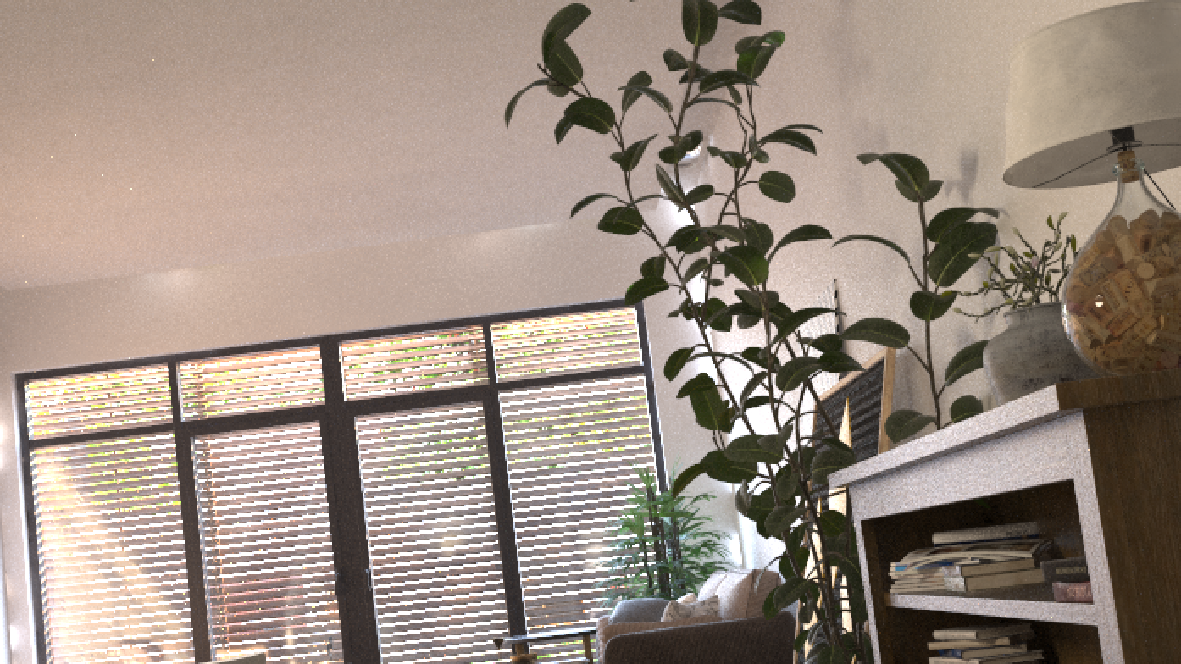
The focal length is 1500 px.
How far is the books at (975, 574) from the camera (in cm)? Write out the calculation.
Endpoints: (892, 577), (1040, 570)
Physical span: about 35.8 cm
Span in pixels = sqrt((1040 - 892)^2 + (577 - 570)^2) = 148 px
Distance from the camera = focal length * physical span / span in pixels = 1500 * 35.8 / 148 = 362.8 cm
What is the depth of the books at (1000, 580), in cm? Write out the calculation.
Endpoints: (945, 585), (1043, 577)
Physical span: about 22.5 cm
Span in pixels = sqrt((1043 - 945)^2 + (585 - 577)^2) = 98 px
Distance from the camera = focal length * physical span / span in pixels = 1500 * 22.5 / 98 = 344.4 cm
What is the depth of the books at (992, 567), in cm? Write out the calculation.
Endpoints: (945, 572), (1033, 562)
Physical span: about 20.3 cm
Span in pixels = sqrt((1033 - 945)^2 + (572 - 562)^2) = 89 px
Distance from the camera = focal length * physical span / span in pixels = 1500 * 20.3 / 89 = 342.1 cm
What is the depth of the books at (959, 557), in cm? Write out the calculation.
Endpoints: (891, 563), (1042, 554)
Physical span: about 37.1 cm
Span in pixels = sqrt((1042 - 891)^2 + (563 - 554)^2) = 151 px
Distance from the camera = focal length * physical span / span in pixels = 1500 * 37.1 / 151 = 368.5 cm
